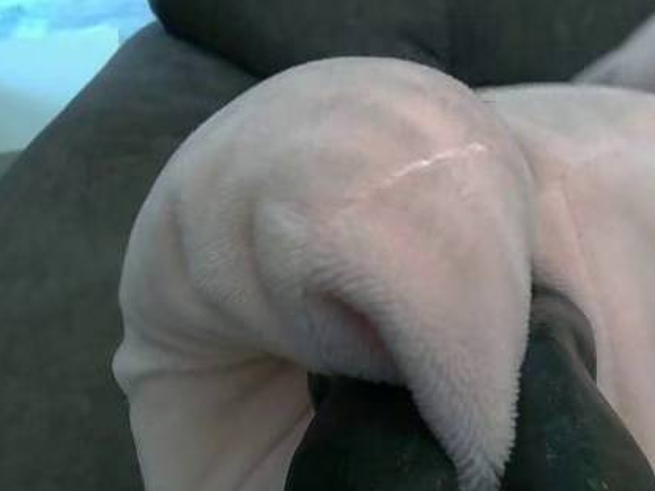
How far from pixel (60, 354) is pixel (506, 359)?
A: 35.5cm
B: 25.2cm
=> A: 35.5cm
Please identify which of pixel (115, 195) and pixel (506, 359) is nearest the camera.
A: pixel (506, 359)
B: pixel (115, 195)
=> A: pixel (506, 359)
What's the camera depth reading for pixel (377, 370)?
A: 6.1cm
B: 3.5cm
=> A: 6.1cm
